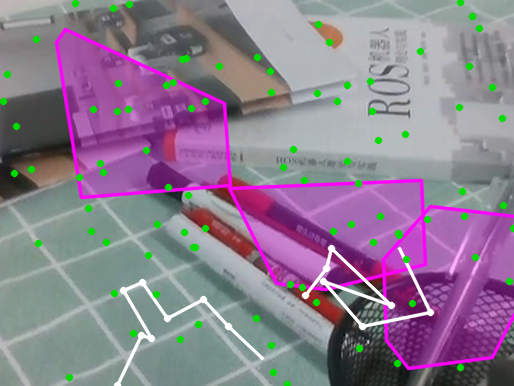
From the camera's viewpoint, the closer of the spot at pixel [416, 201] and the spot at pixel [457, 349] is the spot at pixel [457, 349].
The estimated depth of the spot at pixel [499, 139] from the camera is 53.9 cm.
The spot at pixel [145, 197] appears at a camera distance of 52.5 cm.
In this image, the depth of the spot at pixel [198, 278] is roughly 46.4 cm.
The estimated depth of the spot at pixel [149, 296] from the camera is 45.1 cm.
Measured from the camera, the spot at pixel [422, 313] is 31.8 cm away.
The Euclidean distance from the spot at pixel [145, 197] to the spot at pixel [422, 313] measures 24.8 cm.
